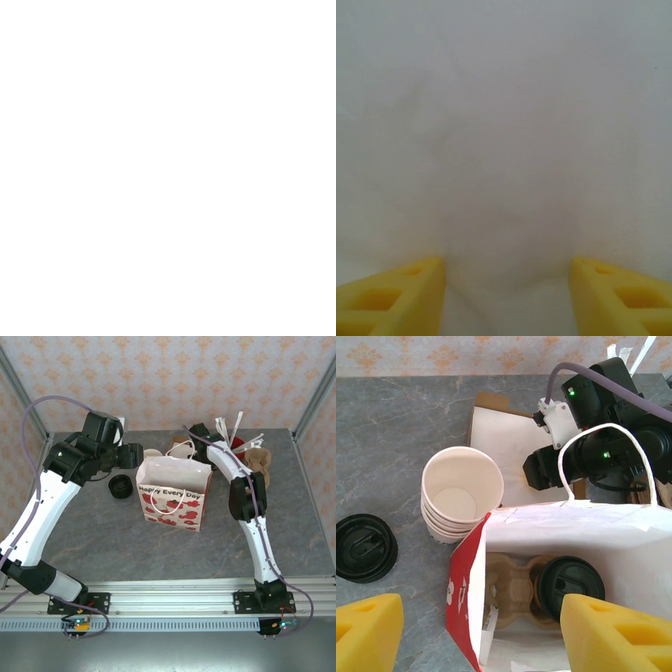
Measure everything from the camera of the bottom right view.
Question: Relative to the hand, does the cardboard carrier located at (511, 586) fall on the left or right?
Answer: right

Question: How much do the fingers need to go left or right to get in line with the takeout coffee located at (571, 587)? Round it. Don't use digits.
Answer: eleven centimetres to the right

Question: At what distance from the camera does the gift bag located at (622, 539) appear? Round it. Don't use digits.
Answer: thirty-one centimetres

Question: In the left-right direction, how far is the gift bag located at (622, 539) from the fingers? Round it. Don't use digits.
Answer: sixteen centimetres to the right

